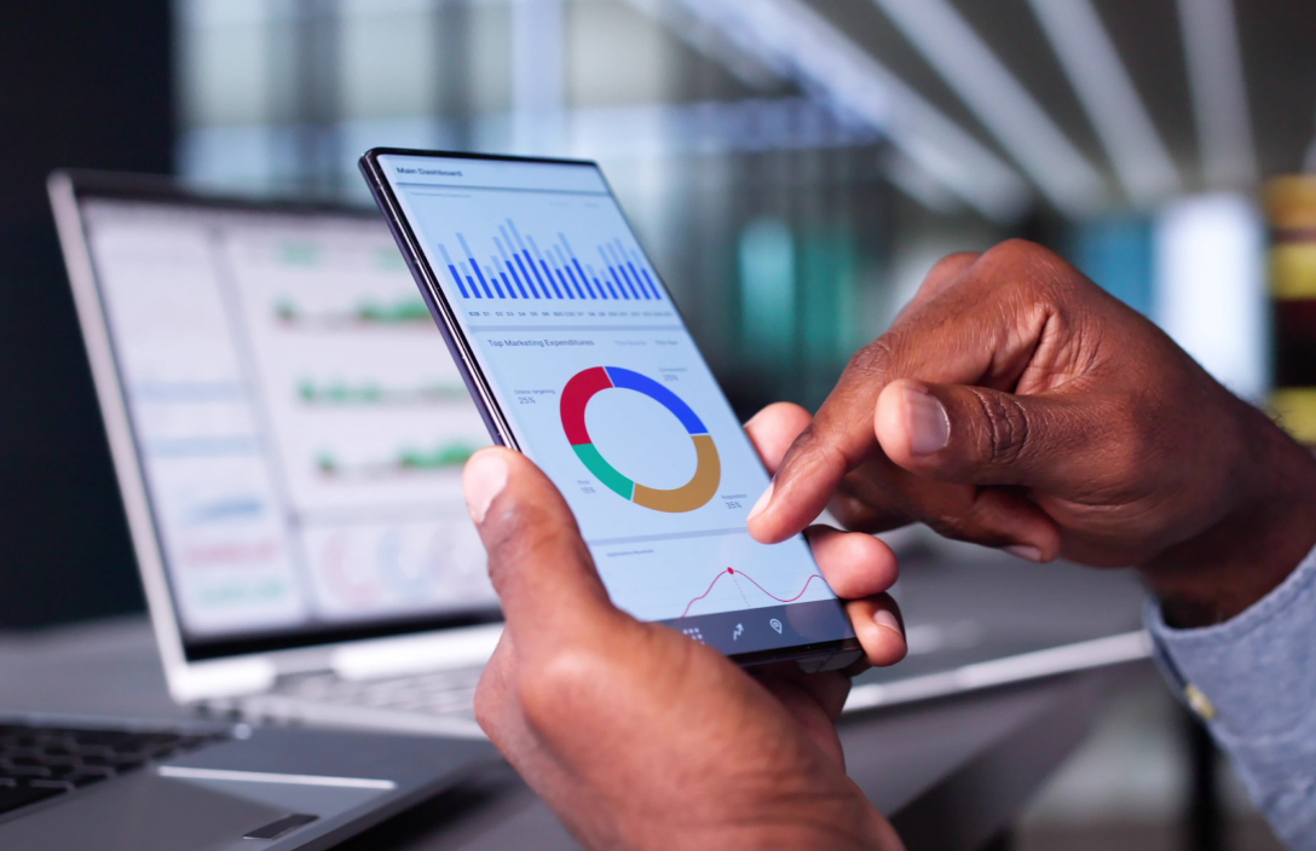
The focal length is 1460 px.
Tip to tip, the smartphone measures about 16.6cm.
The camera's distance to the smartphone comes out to 38.6cm.
